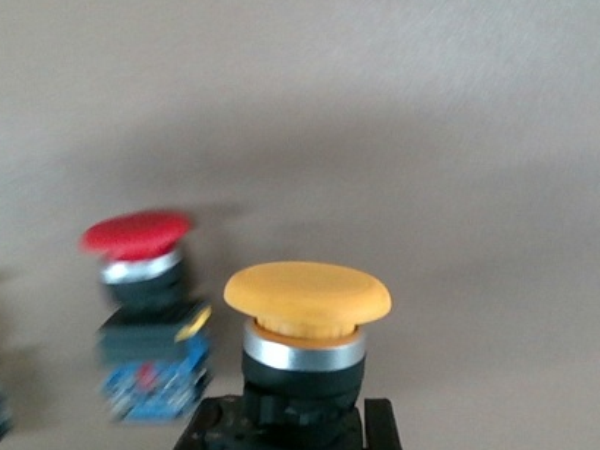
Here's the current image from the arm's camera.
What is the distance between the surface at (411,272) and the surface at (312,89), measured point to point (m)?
I'd say 0.084 m.
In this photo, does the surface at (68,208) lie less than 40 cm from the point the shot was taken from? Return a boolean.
true
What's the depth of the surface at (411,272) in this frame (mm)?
Looks like 231 mm.
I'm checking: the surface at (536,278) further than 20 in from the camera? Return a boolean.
false
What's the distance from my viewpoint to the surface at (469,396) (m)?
That's 0.241 m.
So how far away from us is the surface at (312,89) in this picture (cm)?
Roughly 22.1 cm from the viewpoint.
